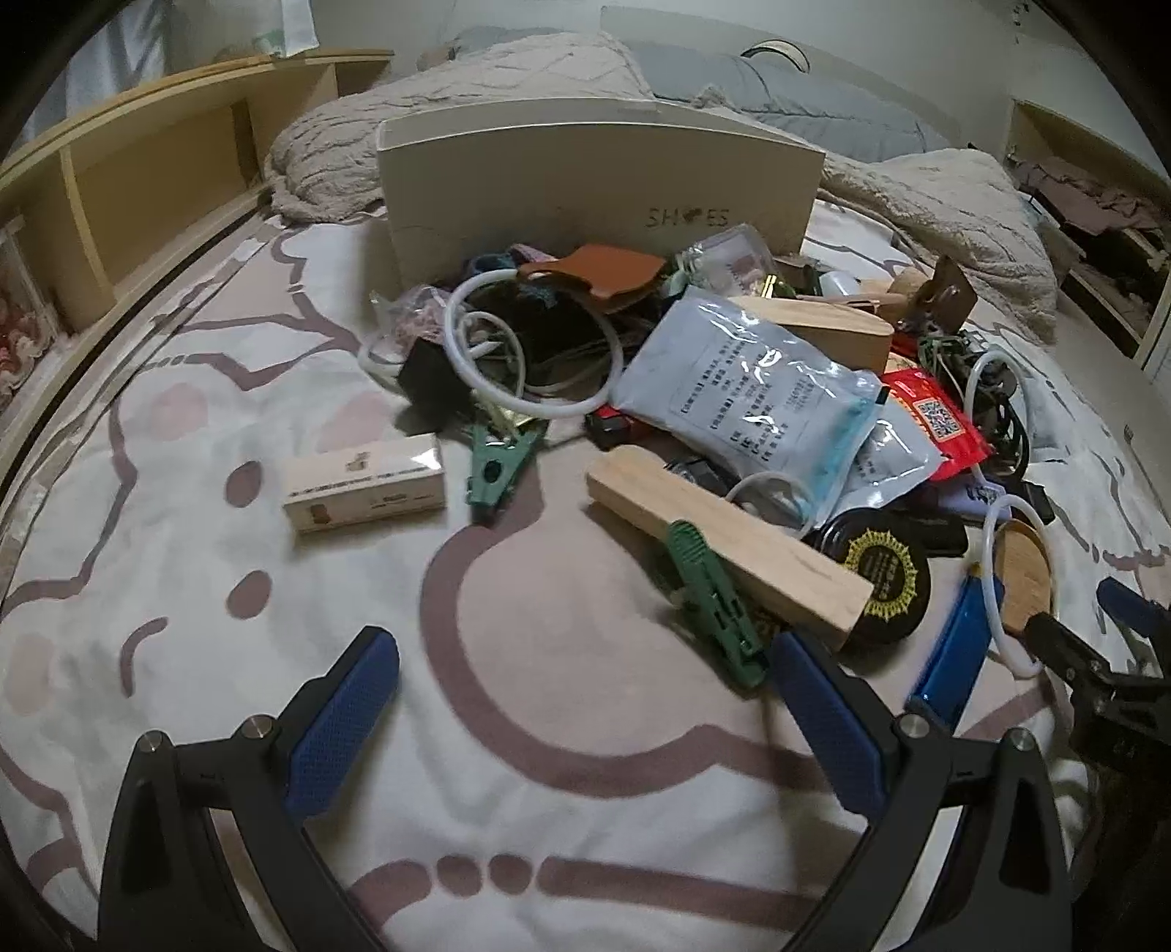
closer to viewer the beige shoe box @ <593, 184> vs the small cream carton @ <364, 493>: The small cream carton.
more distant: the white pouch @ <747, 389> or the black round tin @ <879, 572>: The white pouch.
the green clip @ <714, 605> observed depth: 115 millimeters.
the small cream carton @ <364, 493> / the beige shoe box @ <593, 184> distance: 204 millimeters.
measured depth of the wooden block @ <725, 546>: 118 millimeters.
